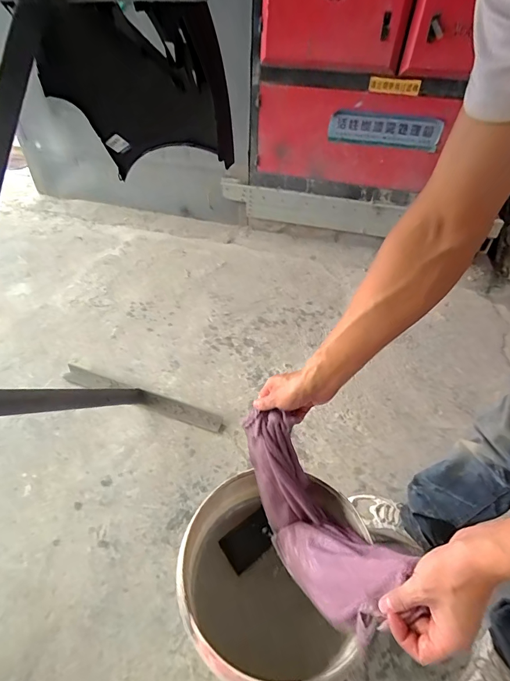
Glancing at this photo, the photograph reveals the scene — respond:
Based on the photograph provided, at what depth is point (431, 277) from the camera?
15.16 inches

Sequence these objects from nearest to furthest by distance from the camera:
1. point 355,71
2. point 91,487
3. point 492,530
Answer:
point 492,530
point 91,487
point 355,71

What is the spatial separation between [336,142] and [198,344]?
1.069m

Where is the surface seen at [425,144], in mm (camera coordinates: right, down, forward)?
(705, -812, 1515)

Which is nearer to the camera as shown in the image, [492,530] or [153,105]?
[492,530]

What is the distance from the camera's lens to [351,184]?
1.702m

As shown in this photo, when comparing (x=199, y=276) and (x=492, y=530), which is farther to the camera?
(x=199, y=276)

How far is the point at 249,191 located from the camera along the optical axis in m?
1.863

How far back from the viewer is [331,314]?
5.186ft

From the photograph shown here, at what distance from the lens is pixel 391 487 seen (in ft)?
3.388

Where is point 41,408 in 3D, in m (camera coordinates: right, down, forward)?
(-0.448, 0.143, 0.762)

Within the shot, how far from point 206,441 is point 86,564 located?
1.372 feet

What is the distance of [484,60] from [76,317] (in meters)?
1.527

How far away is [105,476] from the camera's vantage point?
3.318 feet

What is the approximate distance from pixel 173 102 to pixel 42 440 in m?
1.066

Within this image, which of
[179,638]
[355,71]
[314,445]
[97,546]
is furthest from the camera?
[355,71]

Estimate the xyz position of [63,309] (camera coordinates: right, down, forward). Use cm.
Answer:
(-80.2, -13.0, 152.5)

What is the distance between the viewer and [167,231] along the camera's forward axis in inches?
79.25

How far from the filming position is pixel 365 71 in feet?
4.576

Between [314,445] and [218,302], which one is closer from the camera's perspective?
[314,445]

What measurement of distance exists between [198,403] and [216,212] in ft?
3.921

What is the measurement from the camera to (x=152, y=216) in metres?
2.094

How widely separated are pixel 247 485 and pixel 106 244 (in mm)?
1630
